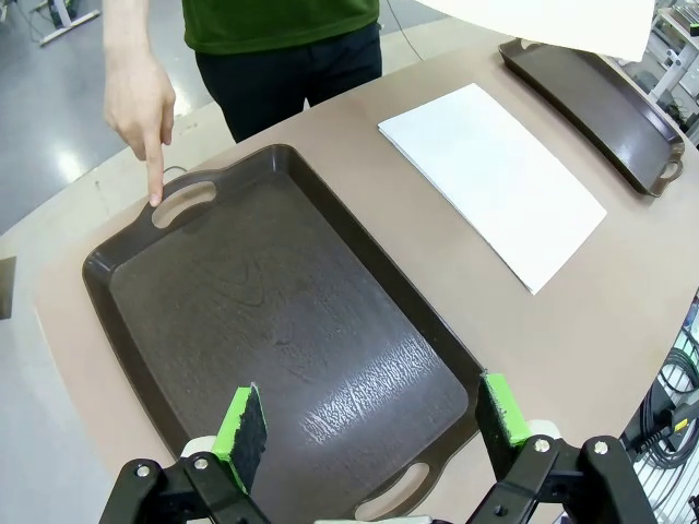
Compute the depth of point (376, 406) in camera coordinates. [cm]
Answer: It's roughly 36.7 cm from the lens.
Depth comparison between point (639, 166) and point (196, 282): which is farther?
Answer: Point (639, 166) lies farther out.
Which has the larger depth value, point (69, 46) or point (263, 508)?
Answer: Probably point (69, 46).
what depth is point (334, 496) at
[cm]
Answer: 32.7 cm from the camera.
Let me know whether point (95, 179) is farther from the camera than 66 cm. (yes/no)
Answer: yes
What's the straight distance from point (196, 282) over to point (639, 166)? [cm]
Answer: 72.4 cm
